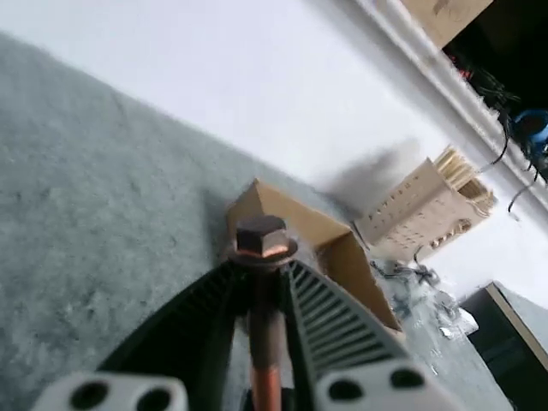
- Estimate the distance between the camera and the copper bolt at [261, 241]. Use meters.
- 0.123 metres
- What is the depth value of the cardboard box at [333, 247], in meters?
- 0.470 metres
- What's the range from the camera to the spot at [174, 307], in meters?
- 0.105 metres
- Estimate the distance that separates the cardboard box at [333, 247] and the copper bolt at [261, 241]. Use meters.
- 0.358 metres
- How far into the scene is the spot at [80, 360], counting from the camera, in meters?
- 0.203 metres
